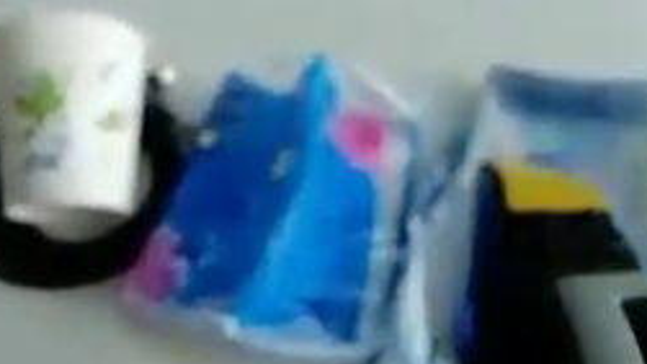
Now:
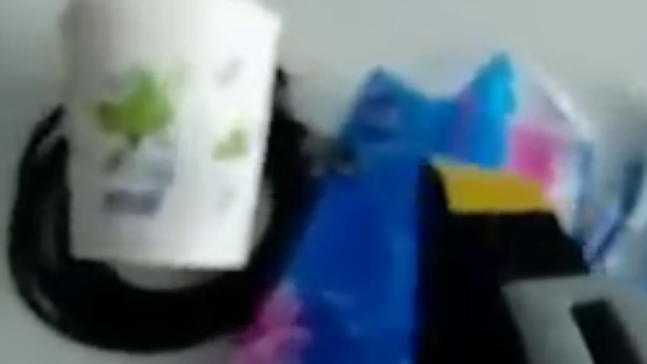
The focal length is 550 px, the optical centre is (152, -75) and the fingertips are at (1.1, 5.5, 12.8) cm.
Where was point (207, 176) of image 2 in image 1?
[93, 142]
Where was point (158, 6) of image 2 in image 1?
[54, 26]
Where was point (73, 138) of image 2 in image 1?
[0, 123]
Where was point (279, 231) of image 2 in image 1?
[159, 190]
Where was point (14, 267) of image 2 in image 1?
out of view
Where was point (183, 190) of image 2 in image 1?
[76, 152]
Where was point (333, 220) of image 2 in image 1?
[199, 181]
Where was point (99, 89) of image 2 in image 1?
[15, 87]
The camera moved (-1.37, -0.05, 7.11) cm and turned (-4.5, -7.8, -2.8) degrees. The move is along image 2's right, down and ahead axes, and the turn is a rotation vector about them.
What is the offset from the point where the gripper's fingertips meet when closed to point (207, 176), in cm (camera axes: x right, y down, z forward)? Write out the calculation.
Match in image 1: (93, 142)
Lens distortion: large, but it mostly cancels out here
Without the rotation = (93, 142) rotated by (4.5, 7.8, 2.8) degrees = (160, 91)
Parallax in y = 91 - 176 = -85 px
Pixels from centre = 91 - (-75) = 166 px
Depth = (focal length × move down - pixels from centre × move ahead) / parallax = (550 × (-0.05) - 166 × 7.11) / (-85) = (-27.5 - 1180.26) / (-85) = -1207.76 / (-85) = 14.2 cm
Right of the camera ≈ 1.5 cm
Down from the camera ≈ 7.0 cm
Offset = (right, down, depth) - fingertips = (1.5, 7.0, 14.2) - (1.1, 5.5, 12.8) = (0.4, 1.5, 1.4) cm
Between the fingers? maybe
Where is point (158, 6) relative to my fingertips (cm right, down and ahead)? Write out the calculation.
Match in image 1: (54, 26)
Lens distortion: too large to triangulate
Depth by eye ≈ 16.0 cm
Right of the camera = (x - centre x) × depth / focal length = (158 - 152) × 16.0 / 550 = 0.2 cm
Down from the camera = (y - centre y) × depth / focal length = (6 - (-75)) × 16.0 / 550 = 2.4 cm
Offset = (right, down, depth) - fingertips = (0.2, 2.4, 16.0) - (1.1, 5.5, 12.8) = (-0.9, -3.1, 3.2) cm
Between the fingers? no
